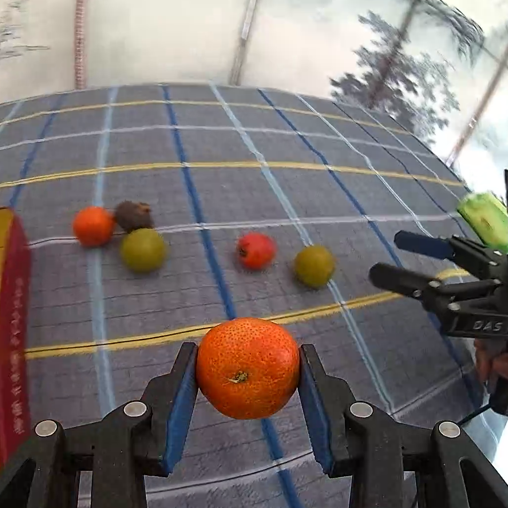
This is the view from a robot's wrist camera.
**Question:** The red fruit at (254, 248) width in cm? Format: JSON
**Answer:** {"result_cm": 3.2}

**Question:** Does the green fruit at (141, 248) measure less than 9cm from side to side? Format: JSON
**Answer:** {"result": true}

**Question:** is the orange fruit at (249, 360) thinner than 2cm across
Format: JSON
**Answer:** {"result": false}

**Question:** What's nearer the camera in this picture, the red fruit at (254, 248) or the orange fruit at (249, 360)? Format: JSON
**Answer:** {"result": "orange fruit"}

